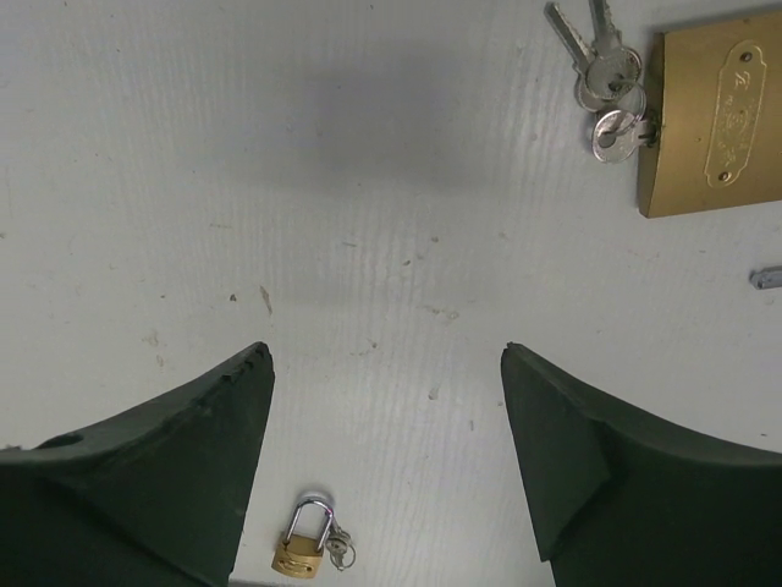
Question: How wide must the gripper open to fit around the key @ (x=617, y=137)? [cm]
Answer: To grasp the key @ (x=617, y=137), the gripper must open about 2.3 centimetres.

